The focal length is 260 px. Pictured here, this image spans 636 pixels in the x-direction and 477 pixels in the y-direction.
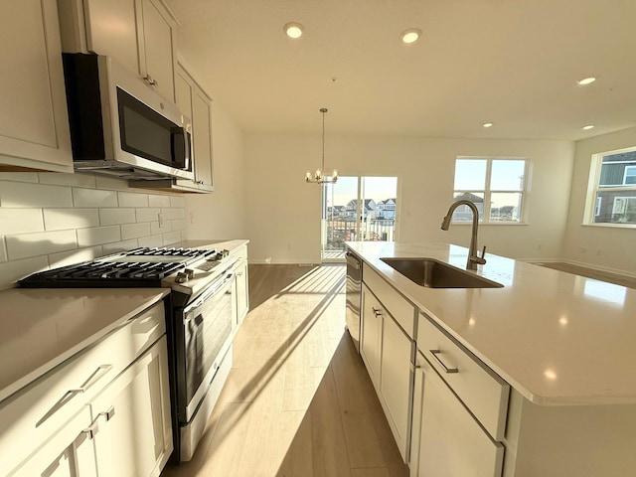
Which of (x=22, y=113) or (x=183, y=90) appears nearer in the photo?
(x=22, y=113)

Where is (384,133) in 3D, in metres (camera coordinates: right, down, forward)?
(1.35, -2.14, 5.38)

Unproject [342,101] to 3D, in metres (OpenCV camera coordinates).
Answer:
(0.34, -1.93, 3.73)

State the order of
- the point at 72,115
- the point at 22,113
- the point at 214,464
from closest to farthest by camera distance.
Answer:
the point at 22,113
the point at 72,115
the point at 214,464

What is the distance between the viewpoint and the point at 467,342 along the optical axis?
0.72 meters

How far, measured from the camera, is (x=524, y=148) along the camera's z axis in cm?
576

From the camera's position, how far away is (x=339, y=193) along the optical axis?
570cm

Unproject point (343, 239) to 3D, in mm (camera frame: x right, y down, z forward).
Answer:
(571, 34, 5953)

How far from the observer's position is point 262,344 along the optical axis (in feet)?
7.84

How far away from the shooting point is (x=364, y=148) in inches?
218

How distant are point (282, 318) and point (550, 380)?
260 centimetres

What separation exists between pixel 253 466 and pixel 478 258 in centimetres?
165

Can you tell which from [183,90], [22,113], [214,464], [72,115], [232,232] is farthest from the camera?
[232,232]

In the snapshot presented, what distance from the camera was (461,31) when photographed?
2.23 metres

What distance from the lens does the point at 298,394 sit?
1793 millimetres

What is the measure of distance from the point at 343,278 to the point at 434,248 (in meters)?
2.43

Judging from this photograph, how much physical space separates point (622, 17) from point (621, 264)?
4.96 m

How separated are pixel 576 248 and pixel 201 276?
25.3 ft

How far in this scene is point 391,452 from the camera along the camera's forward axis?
1.37 metres

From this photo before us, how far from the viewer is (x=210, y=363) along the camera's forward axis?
4.95ft

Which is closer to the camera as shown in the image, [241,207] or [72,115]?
[72,115]

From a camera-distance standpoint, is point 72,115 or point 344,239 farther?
point 344,239

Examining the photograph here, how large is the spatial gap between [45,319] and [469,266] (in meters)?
1.94
